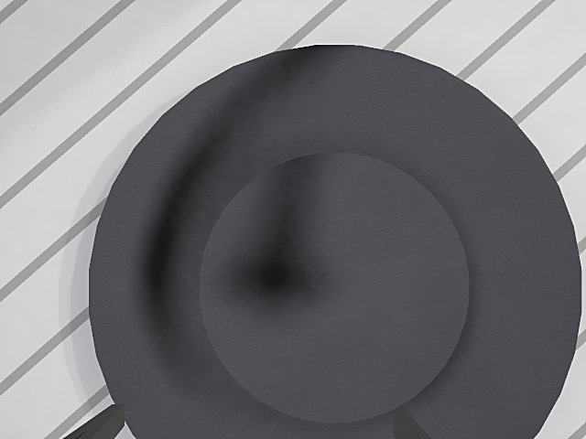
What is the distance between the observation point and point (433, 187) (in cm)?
23.1

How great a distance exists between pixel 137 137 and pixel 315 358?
0.146 metres

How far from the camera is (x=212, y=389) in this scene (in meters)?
0.225

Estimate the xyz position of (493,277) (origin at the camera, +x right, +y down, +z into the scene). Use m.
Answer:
(0.101, 0.029, 0.228)

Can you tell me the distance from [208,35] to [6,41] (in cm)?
10.4

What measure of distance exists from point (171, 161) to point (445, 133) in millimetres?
136

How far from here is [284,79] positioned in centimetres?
22.2

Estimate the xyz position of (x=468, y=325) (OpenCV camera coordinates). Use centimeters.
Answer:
(9.0, 5.4, 23.1)

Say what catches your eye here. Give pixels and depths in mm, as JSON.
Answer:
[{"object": "plate", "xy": [334, 259], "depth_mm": 231}]

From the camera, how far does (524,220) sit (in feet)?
0.736

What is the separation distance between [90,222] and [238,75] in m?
0.107

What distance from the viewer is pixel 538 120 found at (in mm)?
237

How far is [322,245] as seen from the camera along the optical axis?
231 mm

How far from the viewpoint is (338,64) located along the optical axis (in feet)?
0.727

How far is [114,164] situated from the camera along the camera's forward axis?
0.766ft
